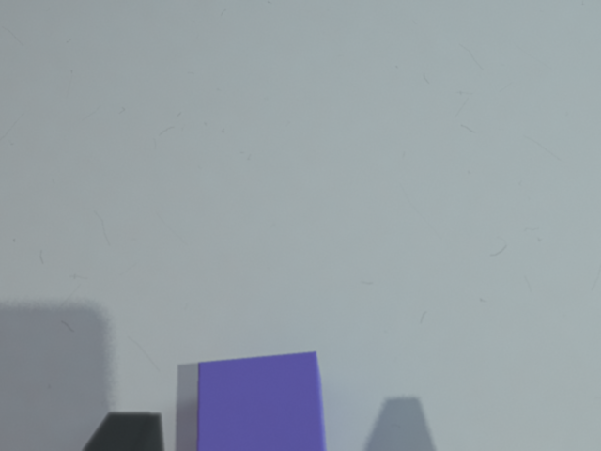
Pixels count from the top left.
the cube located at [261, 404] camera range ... 154 millimeters
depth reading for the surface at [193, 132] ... 234 millimeters
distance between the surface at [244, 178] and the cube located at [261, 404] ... 95 millimeters
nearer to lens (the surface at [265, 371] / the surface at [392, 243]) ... the surface at [265, 371]
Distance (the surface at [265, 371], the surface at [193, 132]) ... 112 millimeters
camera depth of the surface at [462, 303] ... 195 millimeters
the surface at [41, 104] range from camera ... 246 millimeters
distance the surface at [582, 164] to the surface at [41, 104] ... 212 millimeters
